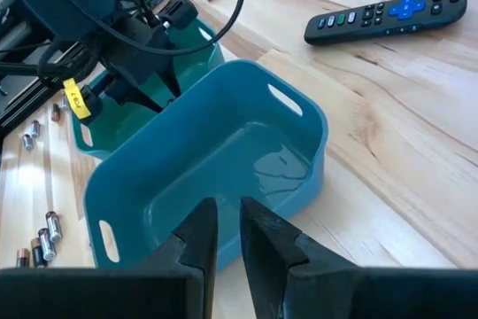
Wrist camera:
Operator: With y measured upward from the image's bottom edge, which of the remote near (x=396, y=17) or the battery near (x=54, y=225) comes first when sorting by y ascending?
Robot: the battery
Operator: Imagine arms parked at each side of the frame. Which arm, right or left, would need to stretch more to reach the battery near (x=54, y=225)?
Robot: right
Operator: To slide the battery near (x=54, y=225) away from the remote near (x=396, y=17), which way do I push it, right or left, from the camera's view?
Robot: left
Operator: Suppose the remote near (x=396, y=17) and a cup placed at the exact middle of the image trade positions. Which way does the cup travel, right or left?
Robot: right
